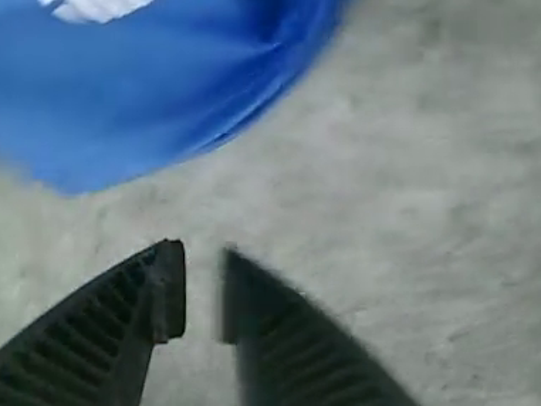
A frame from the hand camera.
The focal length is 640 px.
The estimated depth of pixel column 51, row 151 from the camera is 0.209 metres.
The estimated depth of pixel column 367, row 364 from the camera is 0.099 metres.
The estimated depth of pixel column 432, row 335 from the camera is 0.257 metres.
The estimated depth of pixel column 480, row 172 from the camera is 0.224 metres.
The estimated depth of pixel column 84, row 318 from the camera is 0.106 metres.
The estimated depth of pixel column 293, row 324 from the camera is 0.109 metres.
